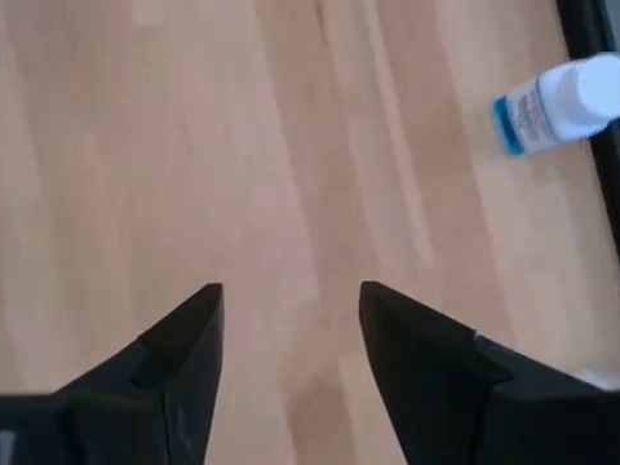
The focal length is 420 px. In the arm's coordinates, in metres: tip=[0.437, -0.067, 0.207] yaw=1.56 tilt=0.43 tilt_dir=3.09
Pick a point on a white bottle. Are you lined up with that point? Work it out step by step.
White bottle: pixel (567, 103)
Going straight down, the gripper lands at: (266, 272)
Offset right in the picture: about 0.188 m
Offset up in the picture: about 0.109 m
Picture right, in the arm's axes = (cos(yaw), sin(yaw)) = (cos(1.56), sin(1.56)) = (0.011, 1.000)
Picture up, in the arm's axes = (-sin(yaw), cos(yaw)) = (-1.000, 0.011)
Move = offset right * picture right + offset up * picture up = 0.188 * (0.011, 1.000) + 0.109 * (-1.000, 0.011) = (-0.107, 0.189) m
Target = tip + move = (0.437, -0.067) + (-0.107, 0.189) = (0.330, 0.122) m
Distance to move = sqrt((-0.107)^2 + 0.189^2) = 0.217 m
Lined up (within 0.02 m)? 0.217 >= 0.02, so no
